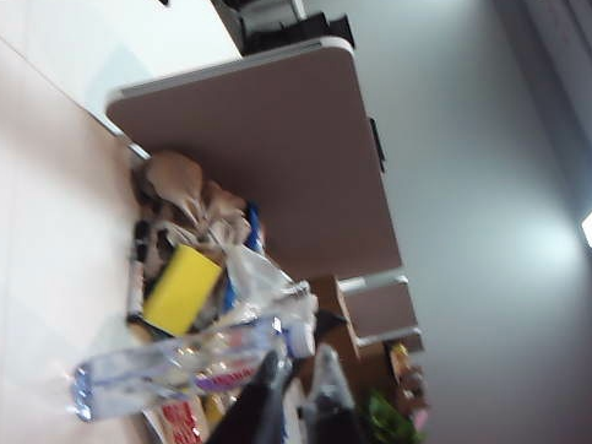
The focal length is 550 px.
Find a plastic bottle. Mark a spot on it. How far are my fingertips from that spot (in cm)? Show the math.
Where the fingertips would meet: at (295, 374), depth ≈ 9.5 cm
Plastic bottle: at (125, 382), depth ≈ 55.2 cm
Forward = object depth - fingertip depth = 55.2 - 9.5 = 45.7 cm
Right of the fingertips ≈ -21.2 cm
Down from the fingertips ≈ 18.9 cm
Straight-line distance = √(forward² + right² + down²) = √(45.7² + (-21.2)² + 18.9²) = 53.8 cm
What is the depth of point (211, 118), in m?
0.754
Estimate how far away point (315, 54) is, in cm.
68.1
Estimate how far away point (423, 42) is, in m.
5.672
